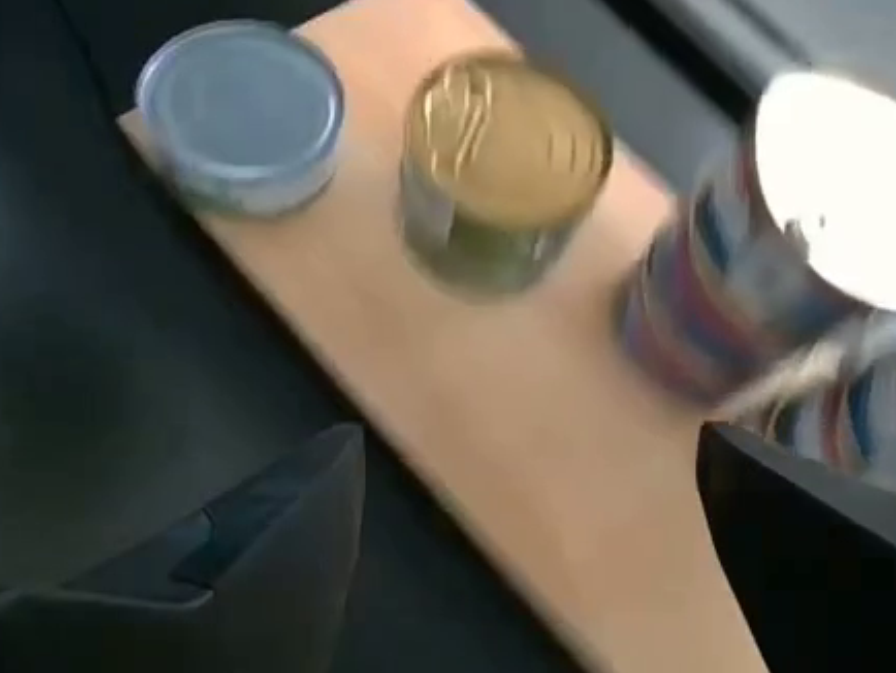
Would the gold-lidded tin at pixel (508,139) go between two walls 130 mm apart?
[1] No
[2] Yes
2
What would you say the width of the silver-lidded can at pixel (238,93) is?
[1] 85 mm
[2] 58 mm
1
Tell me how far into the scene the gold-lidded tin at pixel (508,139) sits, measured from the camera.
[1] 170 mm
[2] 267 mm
2
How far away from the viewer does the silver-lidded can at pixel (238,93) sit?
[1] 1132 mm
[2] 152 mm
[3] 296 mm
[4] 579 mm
3
